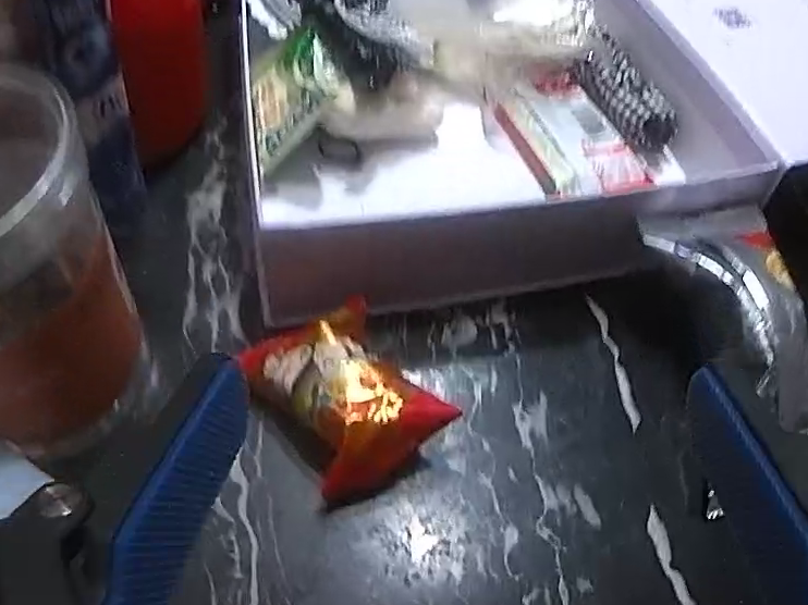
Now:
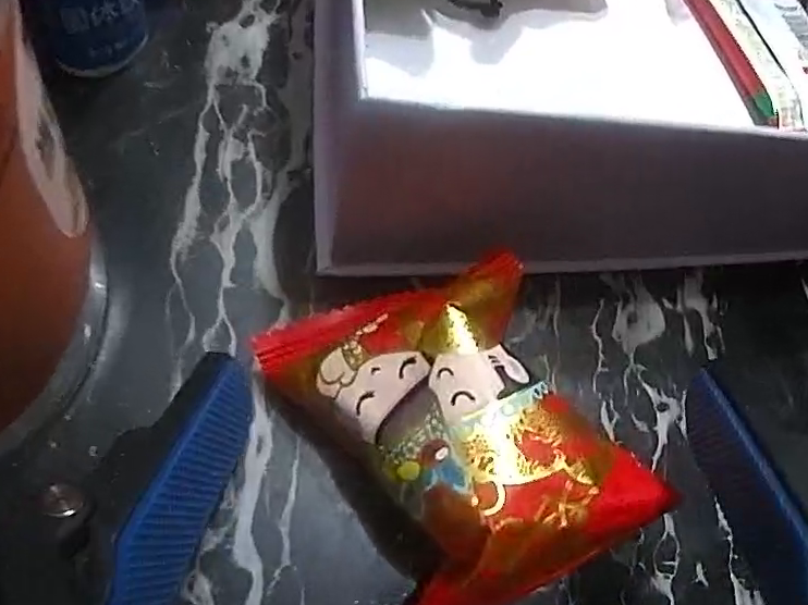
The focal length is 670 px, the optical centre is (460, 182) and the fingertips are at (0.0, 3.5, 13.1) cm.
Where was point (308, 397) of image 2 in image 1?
[261, 384]
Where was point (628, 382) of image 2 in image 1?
[453, 367]
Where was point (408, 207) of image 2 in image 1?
[310, 284]
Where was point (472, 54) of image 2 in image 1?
[346, 191]
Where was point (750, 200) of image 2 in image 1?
[531, 248]
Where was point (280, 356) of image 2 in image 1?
[248, 365]
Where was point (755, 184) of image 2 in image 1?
[531, 237]
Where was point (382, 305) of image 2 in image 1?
[296, 333]
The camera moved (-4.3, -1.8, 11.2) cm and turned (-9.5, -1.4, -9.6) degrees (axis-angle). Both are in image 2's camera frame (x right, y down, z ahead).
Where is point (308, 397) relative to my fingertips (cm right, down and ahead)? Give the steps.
Match in image 1: (261, 384)
Lens distortion: significant, but it mostly cancels in the depth
Corrected for the turn = (261, 384) rotated by (9.5, 1.4, 9.6) degrees = (264, 234)
Parallax in y = 234 - 397 = -163 px
Pixels from centre = 234 - 182 = 52 px
Depth = (focal length * move down - pixels from centre * move ahead) / parallax = (670 * (-1.8) - 52 * 11.2) / (-163) = (-1206 - 582.4) / (-163) = -1788.4 / (-163) = 11.0 cm
Right of the camera ~ -2.6 cm
Down from the camera ~ 3.7 cm
Offset = (right, down, depth) - fingertips = (-2.6, 3.7, 11.0) - (0.0, 3.5, 13.1) = (-2.6, 0.2, -2.1) cm
Would closing now pinch that exact spot? maybe
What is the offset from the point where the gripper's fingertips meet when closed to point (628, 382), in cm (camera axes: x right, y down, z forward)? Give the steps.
Match in image 1: (453, 367)
Lens distortion: small
Corrected for the turn = (453, 367) rotated by (9.5, 1.4, 9.6) degrees = (449, 250)
Parallax in x = 449 - 628 = -179 px
Pixels from centre = 449 - 460 = -11 px
Depth = (focal length * move right - pixels from centre * move ahead) / parallax = (670 * (-4.3) - (-11) * 11.2) / (-179) = (-2881 - (-123.2)) / (-179) = -2757.8 / (-179) = 15.4 cm
Right of the camera ~ 4.1 cm
Down from the camera ~ 4.9 cm
Offset = (right, down, depth) - fingertips = (4.1, 4.9, 15.4) - (0.0, 3.5, 13.1) = (4.1, 1.4, 2.3) cm
Would closing now pinch that exact spot? no
